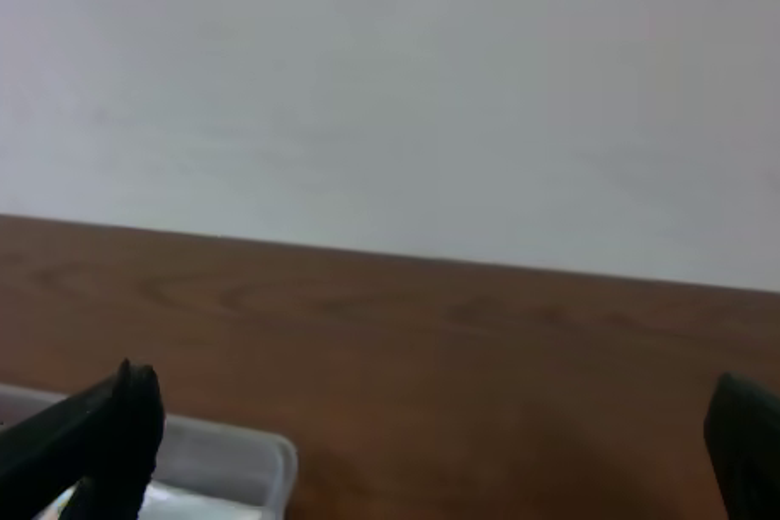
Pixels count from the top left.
Question: Horizontal alignment with the container at (231, 463) requires moving which way, left or right?
Answer: Left.

Question: in the cam frame, jaws up or down toward the container at (231, 463)
Answer: Down.

Question: how far away is the container at (231, 463) from the camera in this shot
[centimeters]
Answer: 32.0 cm.

